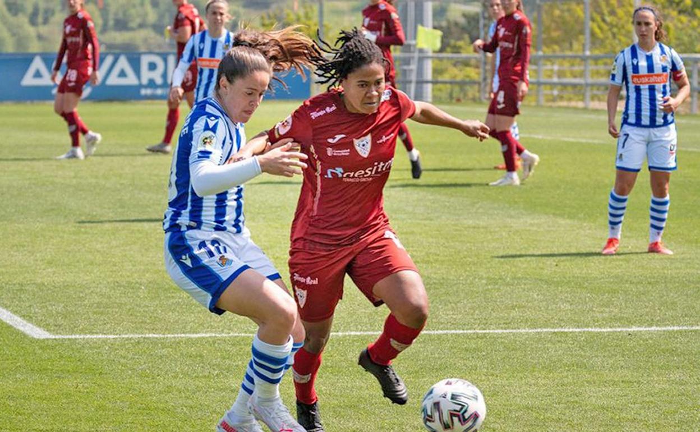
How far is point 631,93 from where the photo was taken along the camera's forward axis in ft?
34.0

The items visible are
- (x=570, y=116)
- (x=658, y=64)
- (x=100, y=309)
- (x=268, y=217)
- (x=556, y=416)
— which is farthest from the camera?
(x=570, y=116)

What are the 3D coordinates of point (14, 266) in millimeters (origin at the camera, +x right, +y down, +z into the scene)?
(-2568, 389, 9789)

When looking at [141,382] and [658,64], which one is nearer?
[141,382]

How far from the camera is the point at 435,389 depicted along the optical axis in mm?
5379

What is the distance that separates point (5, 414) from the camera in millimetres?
5652

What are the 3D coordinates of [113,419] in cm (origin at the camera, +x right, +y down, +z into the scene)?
(-103, 89, 557)

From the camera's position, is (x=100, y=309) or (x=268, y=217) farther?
(x=268, y=217)

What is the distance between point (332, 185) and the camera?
234 inches

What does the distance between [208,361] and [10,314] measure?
5.99 ft

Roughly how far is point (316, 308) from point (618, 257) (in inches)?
195

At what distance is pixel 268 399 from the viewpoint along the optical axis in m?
5.31

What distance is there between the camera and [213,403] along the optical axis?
588 cm

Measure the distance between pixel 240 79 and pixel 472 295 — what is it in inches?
139

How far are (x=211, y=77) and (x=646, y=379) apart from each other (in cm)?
913

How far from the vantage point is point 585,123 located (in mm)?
27438

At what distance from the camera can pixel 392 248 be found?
5.92 m

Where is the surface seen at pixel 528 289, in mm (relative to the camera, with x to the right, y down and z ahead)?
(1226, 504, 8797)

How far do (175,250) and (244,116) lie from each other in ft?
2.11

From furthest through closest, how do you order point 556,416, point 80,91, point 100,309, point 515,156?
point 80,91 > point 515,156 > point 100,309 > point 556,416

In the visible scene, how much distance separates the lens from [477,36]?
58.6 m

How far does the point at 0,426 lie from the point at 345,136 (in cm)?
200

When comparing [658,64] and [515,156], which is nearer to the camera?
[658,64]
